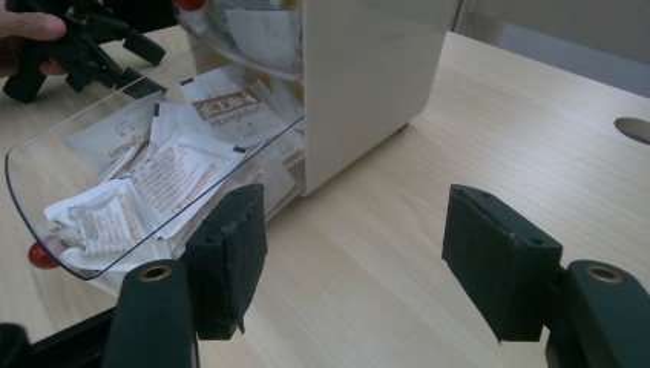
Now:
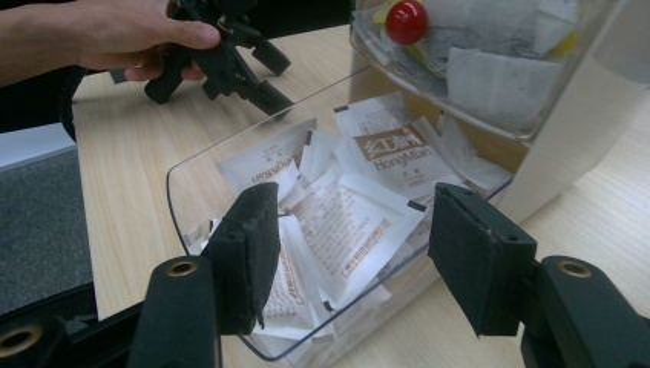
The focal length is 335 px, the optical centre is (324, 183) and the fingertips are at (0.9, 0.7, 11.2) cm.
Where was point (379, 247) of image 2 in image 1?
[207, 186]
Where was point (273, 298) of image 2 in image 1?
[112, 241]
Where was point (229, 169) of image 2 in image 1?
[79, 146]
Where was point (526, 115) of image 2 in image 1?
[288, 57]
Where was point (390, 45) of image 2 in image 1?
[195, 16]
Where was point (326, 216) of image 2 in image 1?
[155, 166]
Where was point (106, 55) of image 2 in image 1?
out of view
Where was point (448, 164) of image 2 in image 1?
[279, 116]
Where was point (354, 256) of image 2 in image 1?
[186, 197]
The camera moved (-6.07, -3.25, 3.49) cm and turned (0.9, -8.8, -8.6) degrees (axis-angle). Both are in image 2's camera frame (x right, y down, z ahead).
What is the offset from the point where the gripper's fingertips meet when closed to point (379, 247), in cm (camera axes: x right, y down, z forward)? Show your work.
Match in image 1: (207, 186)
Lens distortion: small
Without the rotation = (207, 186) rotated by (-0.9, 8.8, 8.6) degrees = (262, 178)
Parallax in x = 262 - 379 = -117 px
Pixels from centre = 262 - 324 = -62 px
Depth = (focal length * move right - pixels from centre * move ahead) / parallax = (335 * (-6.07) - (-62) * 3.49) / (-117) = (-2033.45 - (-216.38)) / (-117) = -1817.07 / (-117) = 15.5 cm
Right of the camera = (x - centre x) * depth / focal length = (379 - 324) * 15.5 / 335 = 2.5 cm
Down from the camera = (y - centre y) * depth / focal length = (247 - 183) * 15.5 / 335 = 3.0 cm
Offset = (right, down, depth) - fingertips = (2.5, 3.0, 15.5) - (0.9, 0.7, 11.2) = (1.6, 2.3, 4.3) cm
Between the fingers? no
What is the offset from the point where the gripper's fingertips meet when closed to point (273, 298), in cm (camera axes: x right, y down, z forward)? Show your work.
Match in image 1: (112, 241)
Lens distortion: small
Without the rotation = (112, 241) rotated by (-0.9, 8.8, 8.6) degrees = (172, 215)
Parallax in x = 172 - 273 = -101 px
Pixels from centre = 172 - 324 = -152 px
Depth = (focal length * move right - pixels from centre * move ahead) / parallax = (335 * (-6.07) - (-152) * 3.49) / (-101) = (-2033.45 - (-530.48)) / (-101) = -1502.97 / (-101) = 14.9 cm
Right of the camera = (x - centre x) * depth / focal length = (273 - 324) * 14.9 / 335 = -2.3 cm
Down from the camera = (y - centre y) * depth / focal length = (298 - 183) * 14.9 / 335 = 5.1 cm
Offset = (right, down, depth) - fingertips = (-2.3, 5.1, 14.9) - (0.9, 0.7, 11.2) = (-3.2, 4.4, 3.7) cm
Between the fingers? no
